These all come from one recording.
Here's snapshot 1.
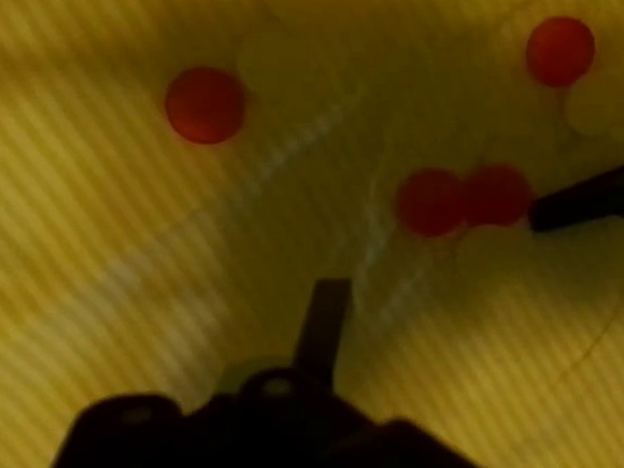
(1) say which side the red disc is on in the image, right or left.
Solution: left
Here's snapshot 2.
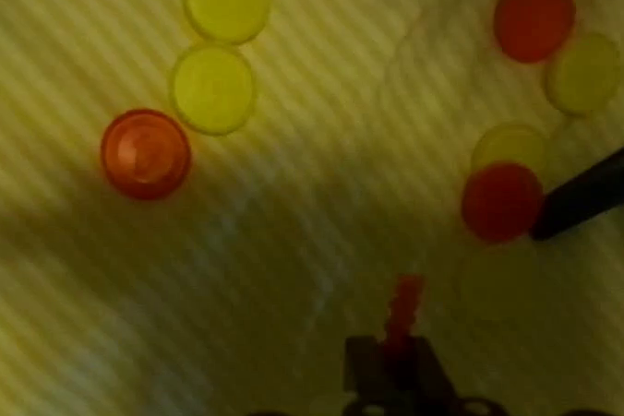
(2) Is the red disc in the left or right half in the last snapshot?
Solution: right
